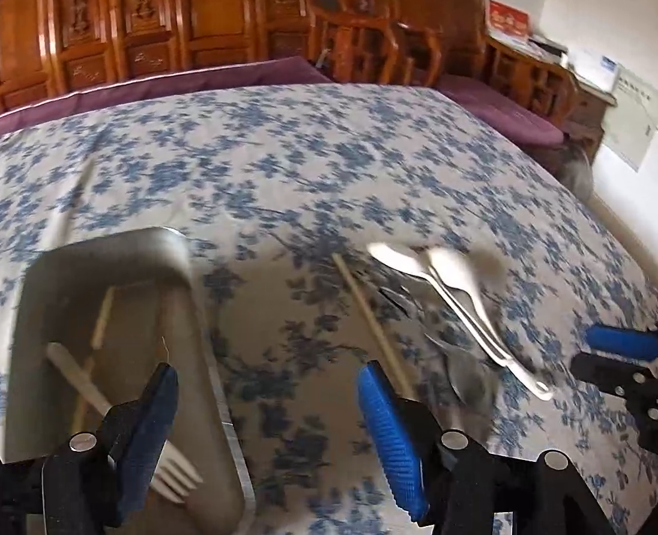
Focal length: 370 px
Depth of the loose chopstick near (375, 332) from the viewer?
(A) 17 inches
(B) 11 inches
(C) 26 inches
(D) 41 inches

B

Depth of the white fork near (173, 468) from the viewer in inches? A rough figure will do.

6 inches

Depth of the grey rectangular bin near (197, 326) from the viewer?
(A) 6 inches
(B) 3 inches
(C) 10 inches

C

